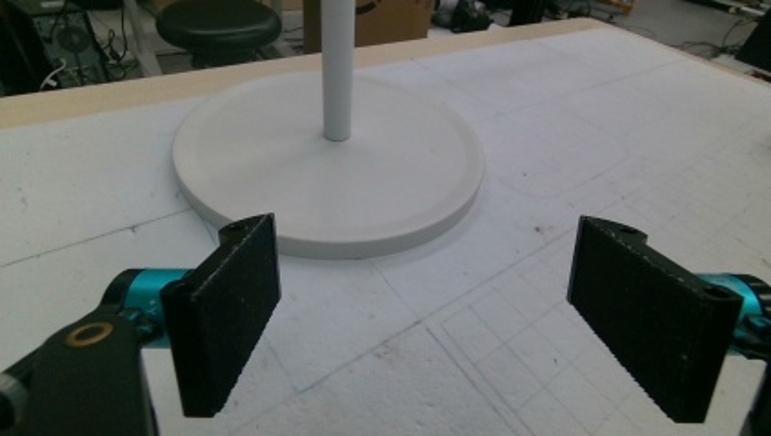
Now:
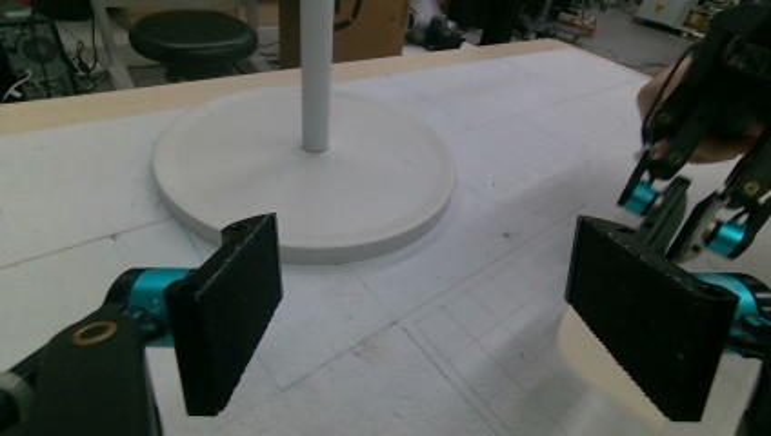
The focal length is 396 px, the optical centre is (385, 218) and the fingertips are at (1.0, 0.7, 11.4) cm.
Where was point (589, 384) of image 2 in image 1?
[629, 395]
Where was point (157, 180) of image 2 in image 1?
[176, 170]
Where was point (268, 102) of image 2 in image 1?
[289, 89]
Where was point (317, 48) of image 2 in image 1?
[338, 30]
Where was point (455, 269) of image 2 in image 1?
[483, 266]
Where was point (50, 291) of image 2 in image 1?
[70, 283]
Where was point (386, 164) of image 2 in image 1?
[410, 153]
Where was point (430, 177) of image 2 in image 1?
[456, 166]
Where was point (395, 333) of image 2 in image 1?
[418, 333]
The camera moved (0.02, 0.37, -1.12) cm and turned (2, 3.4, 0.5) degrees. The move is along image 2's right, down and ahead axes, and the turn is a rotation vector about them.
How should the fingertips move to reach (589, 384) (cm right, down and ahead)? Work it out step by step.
In image 1: (629, 395)
Lens distortion: small
Corrected for the turn = (629, 395) rotated by (-2, -3.4, -0.5) degrees = (603, 403)
Shift in y = 403 − 384 = 19 px
Pixels from centre = 403 − 218 = 185 px
Depth = (focal length × move down − pixels from centre × move ahead) / shift = (396 × 0.37 − 185 × (-1.12)) / 19 = (146.52 − (-207.2)) / 19 = 353.72 / 19 = 18.6 cm
Right of the camera ≈ 9.7 cm
Down from the camera ≈ 7.9 cm
From the fingertips = (right, down, depth) − fingertips = (9.7, 7.9, 18.6) − (1.0, 0.7, 11.4) = (8.7, 7.2, 7.2) cm
Between the fingers? no
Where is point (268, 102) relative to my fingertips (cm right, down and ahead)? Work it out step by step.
In image 1: (289, 89)
Lens distortion: small
Corrected for the turn = (289, 89) rotated by (-2, -3.4, -0.5) degrees = (264, 103)
Shift in x = 264 − 268 = -4 px, too small to triangulate
Depth by eye ≈ 32.7 cm
Right of the camera = (x − centre x) × depth / focal length = (268 − 385) × 32.7 / 396 = -9.7 cm
Down from the camera = (y − centre y) × depth / focal length = (102 − 218) × 32.7 / 396 = -9.6 cm
From the fingertips = (right, down, depth) − fingertips = (-9.7, -9.6, 32.7) − (1.0, 0.7, 11.4) = (-10.7, -10.3, 21.3) cm
Between the fingers? no
